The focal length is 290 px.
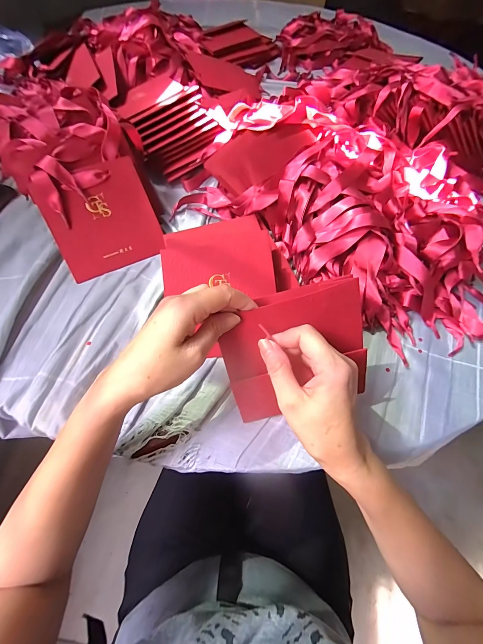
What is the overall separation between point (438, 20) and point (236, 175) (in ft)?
8.024

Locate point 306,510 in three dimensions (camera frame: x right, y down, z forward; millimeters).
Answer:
(113, 323, 492)

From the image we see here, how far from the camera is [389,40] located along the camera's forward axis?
89.5 cm

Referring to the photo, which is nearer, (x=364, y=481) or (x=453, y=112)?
(x=364, y=481)

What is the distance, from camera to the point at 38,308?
37.7 cm

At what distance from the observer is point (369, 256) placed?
0.371 metres

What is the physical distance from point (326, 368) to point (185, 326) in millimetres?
110

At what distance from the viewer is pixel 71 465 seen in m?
0.213

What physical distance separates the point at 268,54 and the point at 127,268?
0.720 metres

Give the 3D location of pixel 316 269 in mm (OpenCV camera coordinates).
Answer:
(101, -71, 385)

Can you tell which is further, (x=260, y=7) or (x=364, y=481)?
(x=260, y=7)

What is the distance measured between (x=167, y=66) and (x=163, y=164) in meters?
0.278

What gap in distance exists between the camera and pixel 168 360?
206 mm

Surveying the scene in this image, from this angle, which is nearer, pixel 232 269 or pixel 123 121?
pixel 232 269

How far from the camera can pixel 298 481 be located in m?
0.517

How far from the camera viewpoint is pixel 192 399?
33.4cm

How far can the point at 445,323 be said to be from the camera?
0.398m

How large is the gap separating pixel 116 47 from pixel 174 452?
2.477 feet

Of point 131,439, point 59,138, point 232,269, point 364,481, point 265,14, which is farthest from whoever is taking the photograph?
point 265,14

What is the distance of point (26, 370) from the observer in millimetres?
347

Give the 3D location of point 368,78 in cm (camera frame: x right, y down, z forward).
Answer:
(24.4, -46.8, 55.0)

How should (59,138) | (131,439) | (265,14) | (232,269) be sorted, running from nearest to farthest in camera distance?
(131,439) → (232,269) → (59,138) → (265,14)

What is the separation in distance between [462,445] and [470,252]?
99.6 cm
